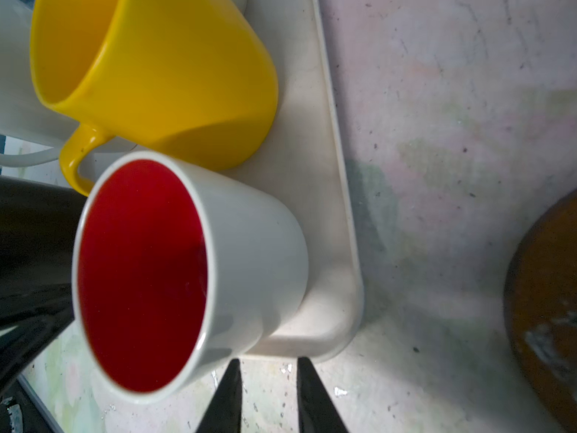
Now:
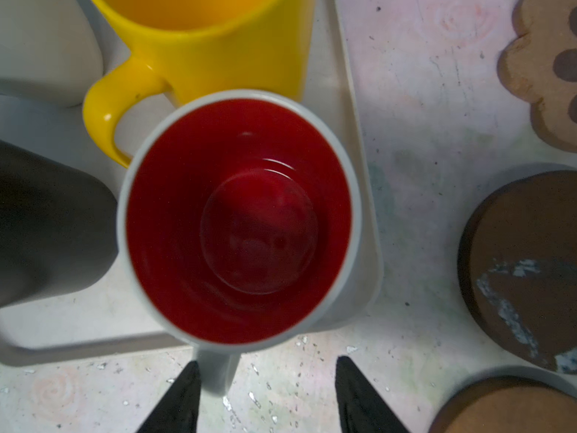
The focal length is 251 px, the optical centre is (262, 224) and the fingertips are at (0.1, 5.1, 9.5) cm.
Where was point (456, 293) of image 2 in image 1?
[500, 348]
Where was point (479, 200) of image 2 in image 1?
[551, 200]
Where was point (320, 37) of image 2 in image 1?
[306, 28]
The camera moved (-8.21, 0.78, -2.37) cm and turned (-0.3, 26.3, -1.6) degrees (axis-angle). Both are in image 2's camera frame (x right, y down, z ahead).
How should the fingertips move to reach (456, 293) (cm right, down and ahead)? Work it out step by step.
Same point in image 1: (500, 348)
Lens distortion: small
With the camera's turn undone = (500, 348) rotated by (0.3, -26.3, 1.6) degrees = (337, 321)
Disparity in x = 337 - 456 = -119 px
Pixels from centre = 337 - 262 = 75 px
Depth = (focal length * move right - pixels from centre * move ahead) / disparity = (251 * (-8.21) - 75 * (-2.37)) / (-119) = (-2060.71 - (-177.75)) / (-119) = -1882.96 / (-119) = 15.8 cm
Right of the camera: about 12.2 cm
Down from the camera: about 4.1 cm
From the fingertips = (right, down, depth) - fingertips = (12.2, 4.1, 15.8) - (0.1, 5.1, 9.5) = (12.1, -1.0, 6.3) cm
Between the fingers? no
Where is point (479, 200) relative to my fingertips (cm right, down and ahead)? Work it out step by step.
Same point in image 1: (551, 200)
Lens distortion: small
With the camera's turn undone = (551, 200) rotated by (0.3, -26.3, 1.6) degrees = (368, 210)
Disparity in x = 368 - 479 = -111 px
Pixels from centre = 368 - 262 = 106 px
Depth = (focal length * move right - pixels from centre * move ahead) / disparity = (251 * (-8.21) - 106 * (-2.37)) / (-111) = (-2060.71 - (-251.22)) / (-111) = -1809.49 / (-111) = 16.3 cm
Right of the camera = (x - centre x) * depth / focal length = (479 - 262) * 16.3 / 251 = 14.1 cm
Down from the camera = (y - centre y) * depth / focal length = (200 - 224) * 16.3 / 251 = -1.6 cm
From the fingertips = (right, down, depth) - fingertips = (14.1, -1.6, 16.3) - (0.1, 5.1, 9.5) = (14.0, -6.7, 6.8) cm
Between the fingers? no
